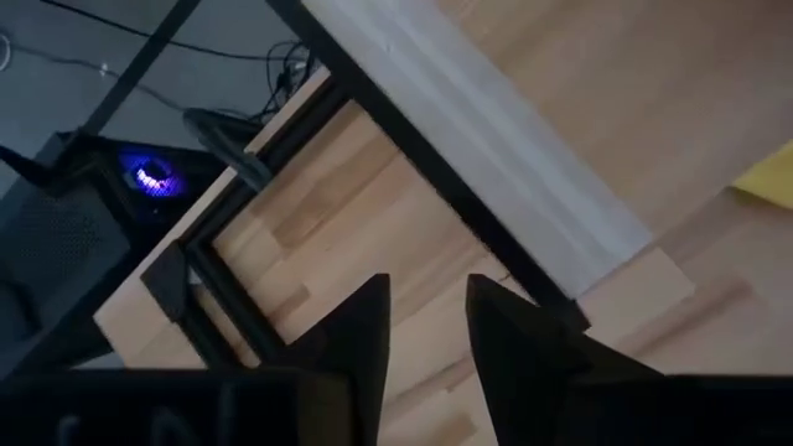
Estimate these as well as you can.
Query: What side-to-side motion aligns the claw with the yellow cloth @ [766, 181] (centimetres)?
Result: Right by 22.2 centimetres
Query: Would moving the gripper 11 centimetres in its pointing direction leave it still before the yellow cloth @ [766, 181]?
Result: Yes
